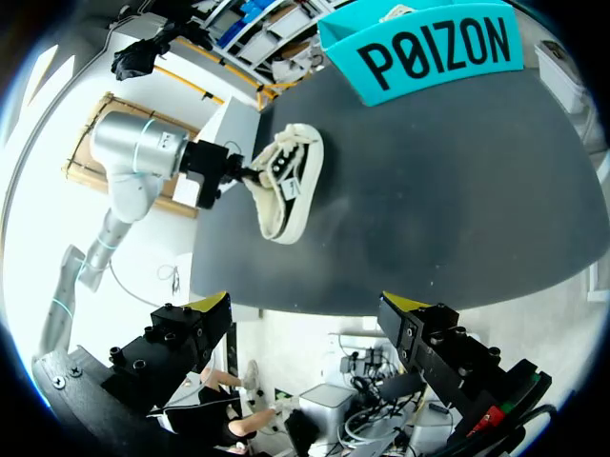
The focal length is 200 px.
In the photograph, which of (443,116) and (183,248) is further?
(183,248)

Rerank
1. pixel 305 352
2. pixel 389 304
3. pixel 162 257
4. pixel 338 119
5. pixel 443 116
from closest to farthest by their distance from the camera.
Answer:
pixel 389 304, pixel 443 116, pixel 338 119, pixel 305 352, pixel 162 257

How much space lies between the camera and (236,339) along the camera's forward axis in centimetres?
159.5

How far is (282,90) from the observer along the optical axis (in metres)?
2.04

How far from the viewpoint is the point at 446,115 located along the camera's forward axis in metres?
0.23

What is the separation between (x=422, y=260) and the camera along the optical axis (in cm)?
22.4

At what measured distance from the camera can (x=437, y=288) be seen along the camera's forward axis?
20.2cm

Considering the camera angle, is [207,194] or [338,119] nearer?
[207,194]

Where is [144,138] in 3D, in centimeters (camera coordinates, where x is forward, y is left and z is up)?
(22.2, 26.1, 14.1)

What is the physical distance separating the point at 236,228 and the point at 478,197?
21.37 inches

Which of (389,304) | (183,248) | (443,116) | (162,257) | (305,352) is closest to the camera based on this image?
(389,304)

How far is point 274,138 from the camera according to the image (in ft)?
1.78

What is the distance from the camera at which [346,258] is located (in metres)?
0.30

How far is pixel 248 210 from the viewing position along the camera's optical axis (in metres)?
0.52

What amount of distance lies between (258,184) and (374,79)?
11.63 inches

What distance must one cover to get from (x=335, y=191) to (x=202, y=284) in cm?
56.0

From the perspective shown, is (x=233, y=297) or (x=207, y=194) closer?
(x=207, y=194)

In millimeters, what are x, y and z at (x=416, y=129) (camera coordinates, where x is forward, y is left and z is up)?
(267, -180, 160)

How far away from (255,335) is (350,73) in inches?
67.36

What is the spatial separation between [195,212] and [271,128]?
119.5 centimetres

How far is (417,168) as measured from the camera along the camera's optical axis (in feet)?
0.84

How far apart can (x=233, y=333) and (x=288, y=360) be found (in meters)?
0.71

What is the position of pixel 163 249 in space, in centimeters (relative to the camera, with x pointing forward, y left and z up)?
(126.0, 109.9, -18.1)
